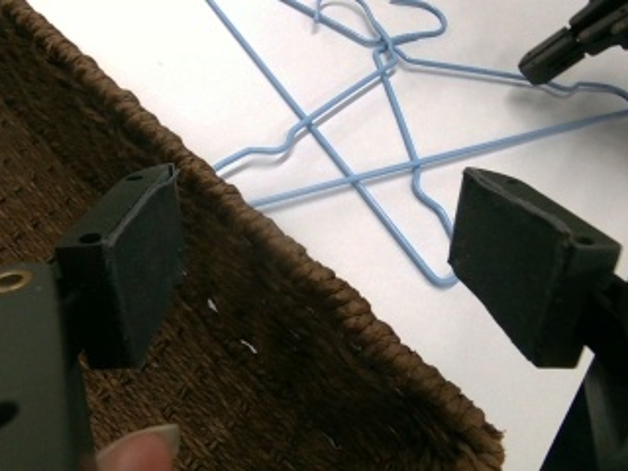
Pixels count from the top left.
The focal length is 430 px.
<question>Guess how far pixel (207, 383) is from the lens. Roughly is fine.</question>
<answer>The camera depth at pixel (207, 383) is 20cm.</answer>
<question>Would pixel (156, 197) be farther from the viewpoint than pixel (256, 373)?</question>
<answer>no</answer>
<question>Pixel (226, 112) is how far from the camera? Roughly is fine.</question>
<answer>Pixel (226, 112) sits 30cm from the camera.</answer>
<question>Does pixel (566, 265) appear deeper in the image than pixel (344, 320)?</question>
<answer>no</answer>
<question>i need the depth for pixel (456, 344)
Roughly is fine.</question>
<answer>Along the camera's viewing axis, pixel (456, 344) is 24cm out.</answer>
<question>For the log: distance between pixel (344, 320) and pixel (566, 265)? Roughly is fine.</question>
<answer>The 3D distance between pixel (344, 320) and pixel (566, 265) comes to 5cm.</answer>
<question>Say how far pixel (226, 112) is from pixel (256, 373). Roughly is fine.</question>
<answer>The distance separating pixel (226, 112) and pixel (256, 373) is roughly 18cm.</answer>
